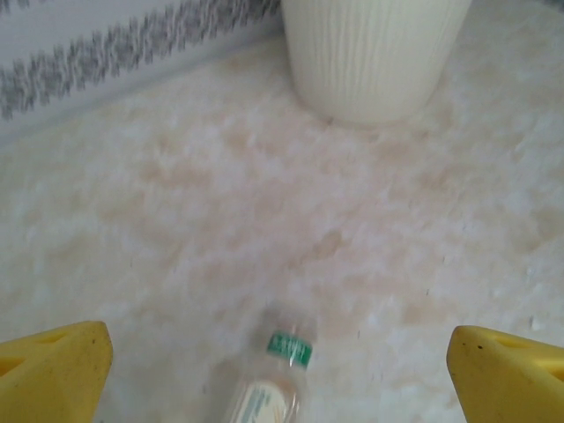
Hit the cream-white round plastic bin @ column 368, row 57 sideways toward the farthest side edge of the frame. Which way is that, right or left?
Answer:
Left
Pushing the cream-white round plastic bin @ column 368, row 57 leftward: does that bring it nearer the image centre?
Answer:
Yes
